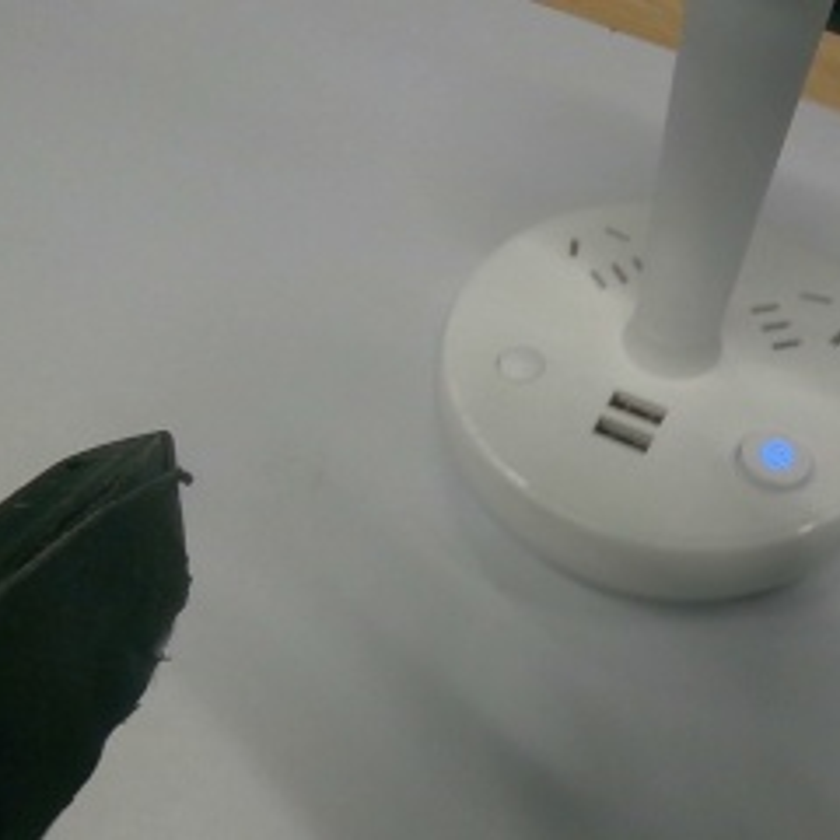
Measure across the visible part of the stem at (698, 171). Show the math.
True span ≈ 2.2 cm
Edges: (659, 159), (766, 194)
Apparent span = √((766 − 659)² + (194 − 159)²) = 113 px
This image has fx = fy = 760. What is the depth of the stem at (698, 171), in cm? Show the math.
Distance from the camera = focal length × true span ÷ apparent span = 760 × 2.2 ÷ 113 = 14.8 cm
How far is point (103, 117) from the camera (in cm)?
31.5
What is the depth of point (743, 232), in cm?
15.4
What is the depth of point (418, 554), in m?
0.192
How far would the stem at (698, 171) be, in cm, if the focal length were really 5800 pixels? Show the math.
Distance from the camera = focal length × true span ÷ apparent span = 5800 × 2.2 ÷ 113 = 112.9 cm
